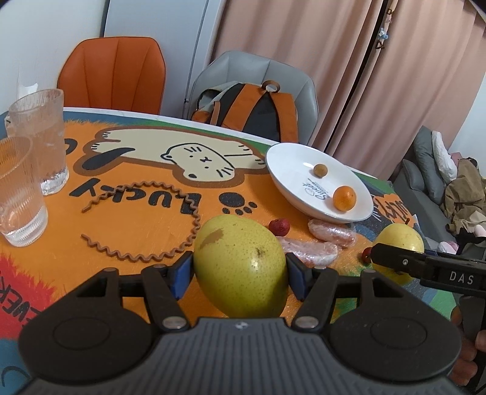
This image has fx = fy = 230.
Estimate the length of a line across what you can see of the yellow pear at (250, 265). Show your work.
Physical span ≈ 5.4 cm
Endpoints: (194, 267), (286, 265)
Span in pixels = √((286 − 194)² + (267 − 265)²) = 92 px
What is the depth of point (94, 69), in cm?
67.8
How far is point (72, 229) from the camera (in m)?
0.205
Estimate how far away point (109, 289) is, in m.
0.073
